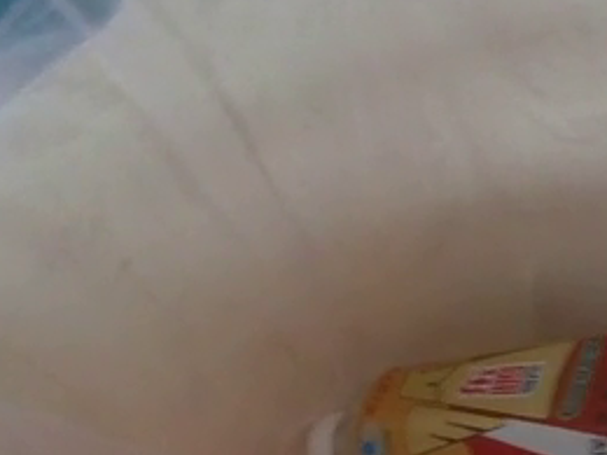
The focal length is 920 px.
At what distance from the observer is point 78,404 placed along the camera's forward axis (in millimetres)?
256

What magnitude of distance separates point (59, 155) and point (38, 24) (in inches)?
1.41

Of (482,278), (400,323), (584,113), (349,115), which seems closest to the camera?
(584,113)

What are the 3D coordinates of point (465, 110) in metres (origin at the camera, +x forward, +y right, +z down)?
(0.227, 0.041, -0.029)

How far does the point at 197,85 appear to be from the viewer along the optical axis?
0.228m

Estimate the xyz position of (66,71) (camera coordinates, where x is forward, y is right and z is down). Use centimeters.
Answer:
(21.6, -5.4, -3.6)

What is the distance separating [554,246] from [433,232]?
3.6 centimetres

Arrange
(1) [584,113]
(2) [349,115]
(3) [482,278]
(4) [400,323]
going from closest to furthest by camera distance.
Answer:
1. (1) [584,113]
2. (2) [349,115]
3. (3) [482,278]
4. (4) [400,323]

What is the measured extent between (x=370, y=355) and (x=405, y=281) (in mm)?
35

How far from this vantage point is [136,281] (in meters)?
0.260

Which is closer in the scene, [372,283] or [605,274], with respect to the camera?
[605,274]

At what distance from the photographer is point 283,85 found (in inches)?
9.06

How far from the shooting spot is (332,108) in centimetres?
23.6

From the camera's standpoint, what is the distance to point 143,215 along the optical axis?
25.1 cm

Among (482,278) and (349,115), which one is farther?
(482,278)

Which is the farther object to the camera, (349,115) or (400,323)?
(400,323)

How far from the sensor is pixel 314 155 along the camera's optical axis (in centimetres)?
25.0

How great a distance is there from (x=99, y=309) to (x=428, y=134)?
100 millimetres

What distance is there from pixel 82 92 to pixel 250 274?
0.082 meters

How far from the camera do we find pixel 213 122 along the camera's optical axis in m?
0.238

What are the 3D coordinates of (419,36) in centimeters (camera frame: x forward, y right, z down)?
(21.1, 2.7, -4.4)

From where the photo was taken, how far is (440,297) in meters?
0.292

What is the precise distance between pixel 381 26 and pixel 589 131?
0.055 meters
